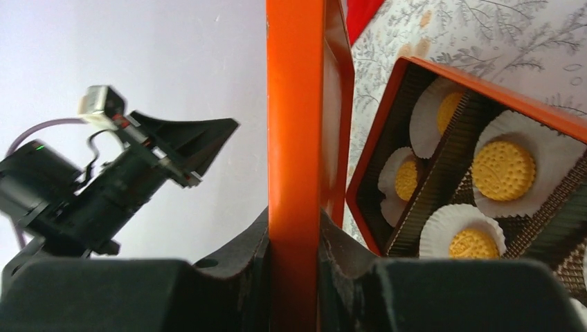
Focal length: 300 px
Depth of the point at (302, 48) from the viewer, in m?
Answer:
~0.08 m
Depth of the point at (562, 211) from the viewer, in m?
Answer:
~0.18 m
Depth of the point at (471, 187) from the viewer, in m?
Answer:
~0.27 m
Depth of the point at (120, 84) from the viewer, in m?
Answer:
~0.60 m
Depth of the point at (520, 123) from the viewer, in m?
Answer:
~0.23 m
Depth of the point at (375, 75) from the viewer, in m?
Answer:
~0.50 m
